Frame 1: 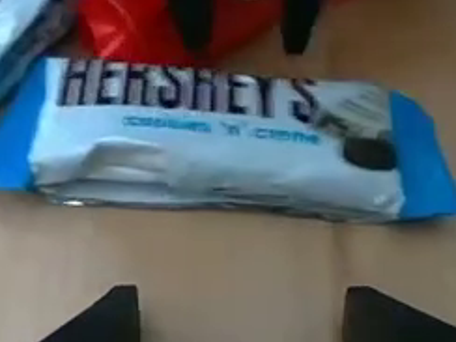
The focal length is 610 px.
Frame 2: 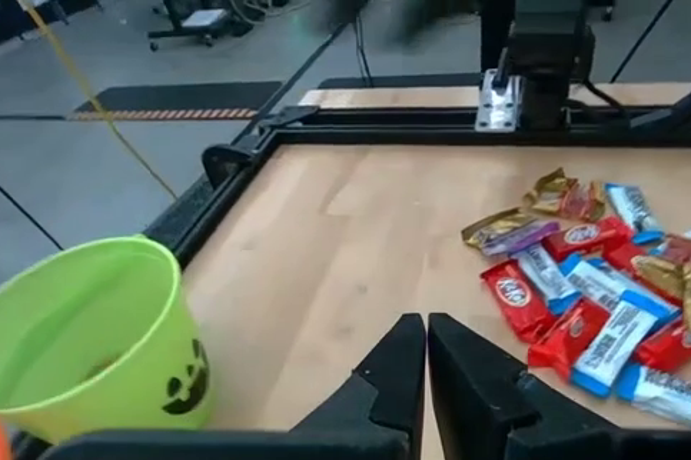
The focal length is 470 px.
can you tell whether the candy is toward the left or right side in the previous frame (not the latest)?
Left
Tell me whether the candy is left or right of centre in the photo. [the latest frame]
Right
